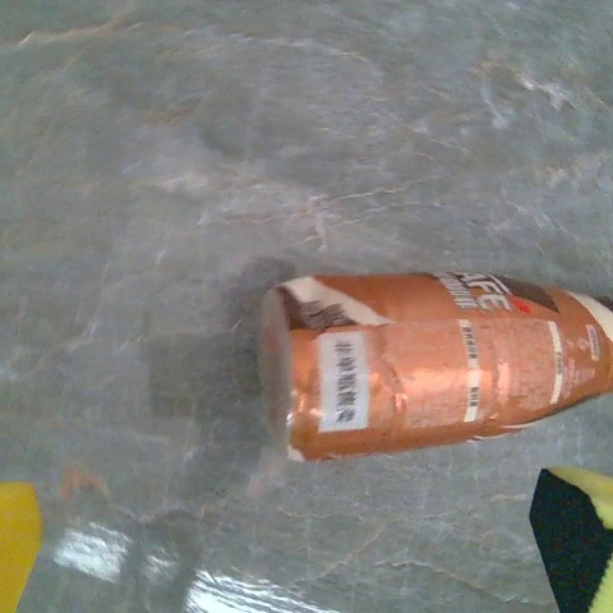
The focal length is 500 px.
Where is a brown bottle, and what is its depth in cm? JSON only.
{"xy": [381, 363], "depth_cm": 13.9}
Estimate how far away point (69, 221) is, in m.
0.20
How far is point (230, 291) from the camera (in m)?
0.20
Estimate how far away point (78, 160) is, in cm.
19.4
